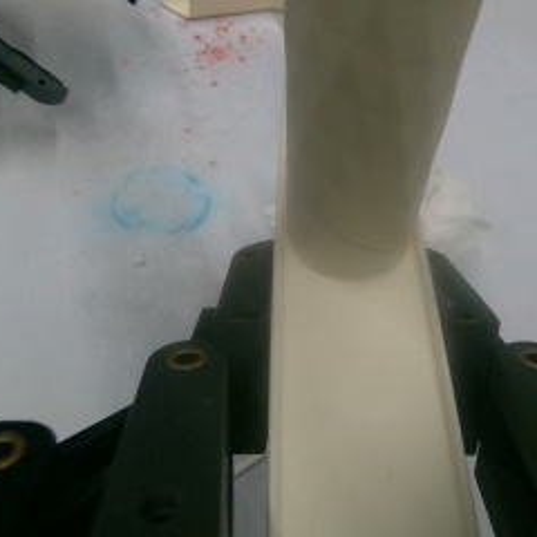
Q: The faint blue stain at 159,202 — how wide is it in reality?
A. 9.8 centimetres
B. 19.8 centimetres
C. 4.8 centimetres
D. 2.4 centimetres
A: C. 4.8 centimetres
